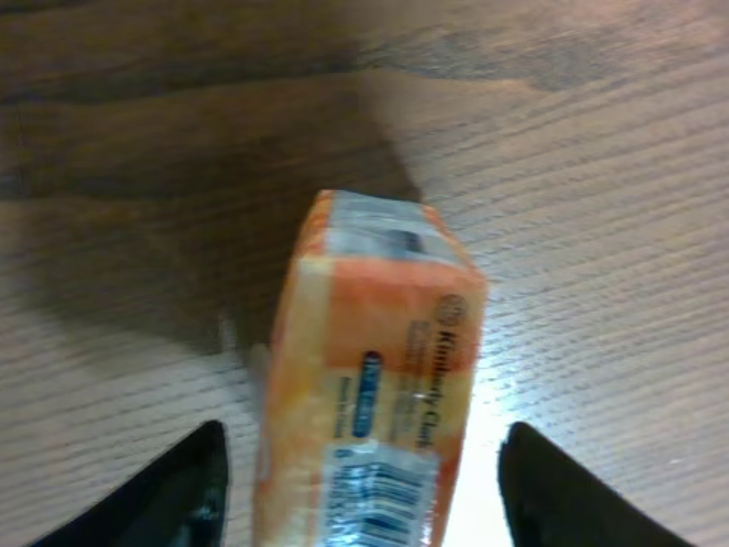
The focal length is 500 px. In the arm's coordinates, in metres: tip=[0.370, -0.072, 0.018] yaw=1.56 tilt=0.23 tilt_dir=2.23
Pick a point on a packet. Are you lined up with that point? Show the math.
Packet: pixel (378, 319)
Going straight down, the gripper lands at: (336, 375)
Error right in the picture ~ 0.000 m
Error up in the picture ~ 0.037 m
Picture right, in the arm's axes = (cos(yaw), sin(yaw)) = (cos(1.56), sin(1.56)) = (0.011, 1.000)
Picture up, in the arm's axes = (-sin(yaw), cos(yaw)) = (-1.000, 0.011)
Move = error right * picture right + error up * picture up = 0.000 * (0.011, 1.000) + 0.037 * (-1.000, 0.011) = (-0.037, 0.000) m
Target = tip + move = (0.370, -0.072) + (-0.037, 0.000) = (0.333, -0.072) m
Length of the move = sqrt((-0.037)**2 + 0.000**2) = 0.037 m
Lined up (within 0.02 m)? 0.037 >= 0.02, so no
